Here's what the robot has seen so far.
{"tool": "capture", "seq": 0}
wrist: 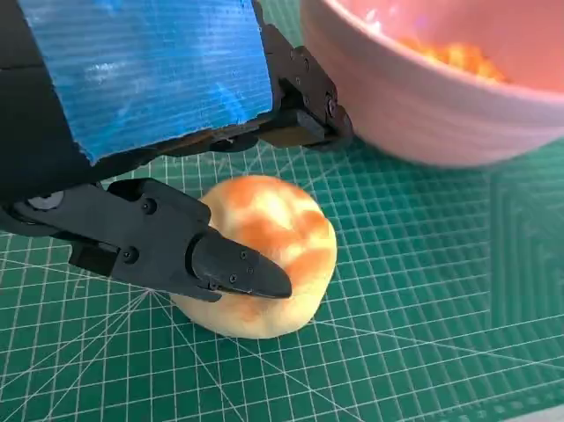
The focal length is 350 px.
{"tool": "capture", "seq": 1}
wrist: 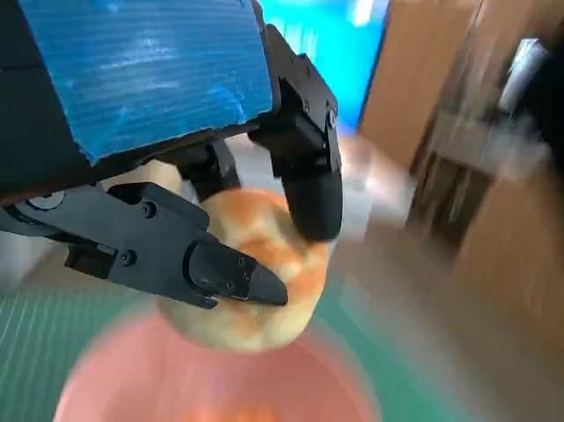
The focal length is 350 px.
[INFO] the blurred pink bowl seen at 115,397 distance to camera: 22.1 centimetres
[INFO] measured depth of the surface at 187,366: 28.0 centimetres
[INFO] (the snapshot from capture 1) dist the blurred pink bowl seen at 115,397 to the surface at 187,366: 6.7 centimetres
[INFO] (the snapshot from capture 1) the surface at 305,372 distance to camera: 26.6 centimetres
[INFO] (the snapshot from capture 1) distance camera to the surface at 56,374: 29.3 centimetres
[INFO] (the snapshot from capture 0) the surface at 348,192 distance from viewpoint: 21.4 centimetres
